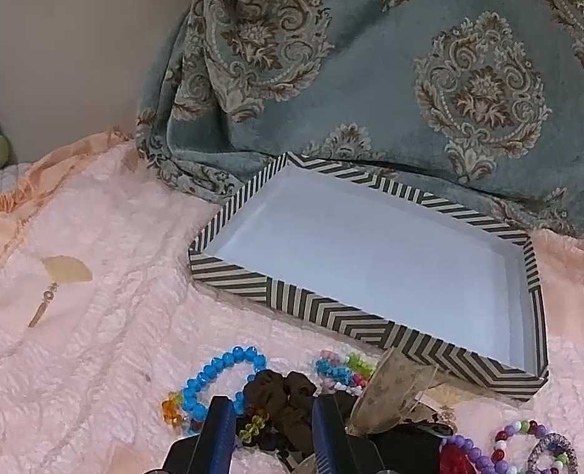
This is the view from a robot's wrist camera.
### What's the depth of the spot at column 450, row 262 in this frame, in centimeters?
I'd estimate 40.1 cm.

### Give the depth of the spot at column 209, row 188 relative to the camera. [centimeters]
I'd say 47.9 cm.

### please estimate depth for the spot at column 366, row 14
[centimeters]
Maybe 44.8 cm.

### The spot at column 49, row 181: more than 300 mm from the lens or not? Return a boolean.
True

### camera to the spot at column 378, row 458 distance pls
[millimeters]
Close to 78 mm.

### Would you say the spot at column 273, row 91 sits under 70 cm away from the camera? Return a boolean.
True

